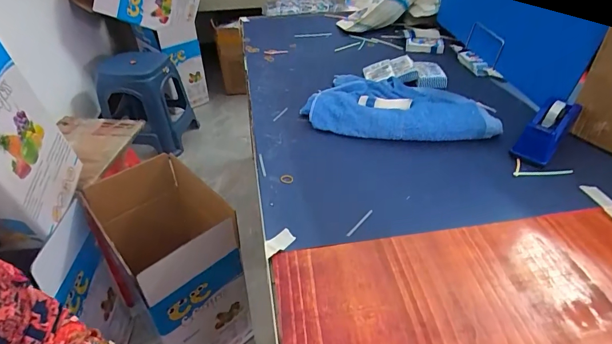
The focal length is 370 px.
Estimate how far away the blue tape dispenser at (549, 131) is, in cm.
66.5
